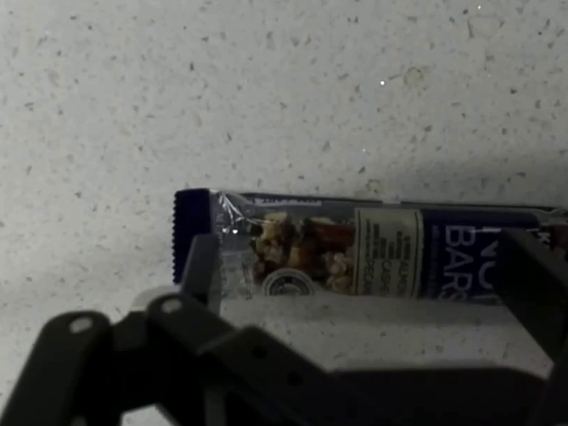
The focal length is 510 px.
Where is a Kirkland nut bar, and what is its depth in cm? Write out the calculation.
Location: (307, 245)
Edges: (398, 297), (403, 203)
Size in pixels = √((403 − 398)² + (297 − 203)²) = 94 px
True size ≈ 3.4 cm
Depth = focal length × true size ÷ size in pixels = 510 × 3.4 ÷ 94 = 18.4 cm
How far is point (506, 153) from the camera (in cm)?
18.9
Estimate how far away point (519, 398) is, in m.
0.085
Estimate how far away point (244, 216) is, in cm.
19.1
